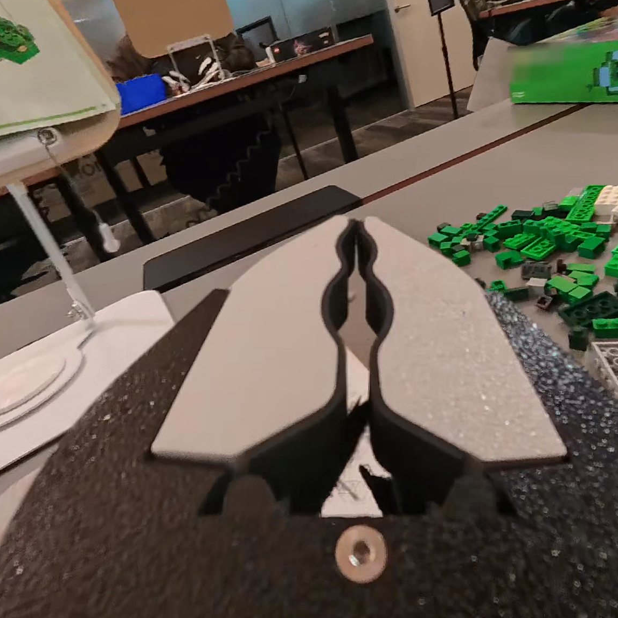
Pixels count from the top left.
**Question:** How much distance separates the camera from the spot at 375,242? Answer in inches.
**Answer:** 4.3 in

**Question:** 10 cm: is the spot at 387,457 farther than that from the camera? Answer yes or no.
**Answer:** no

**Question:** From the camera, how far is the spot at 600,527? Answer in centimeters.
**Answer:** 5.6 cm

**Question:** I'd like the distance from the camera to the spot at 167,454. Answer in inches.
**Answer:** 2.8 in

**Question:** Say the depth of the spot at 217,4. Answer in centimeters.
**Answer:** 139.0 cm

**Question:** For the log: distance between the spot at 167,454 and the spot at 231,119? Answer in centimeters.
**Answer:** 170.2 cm

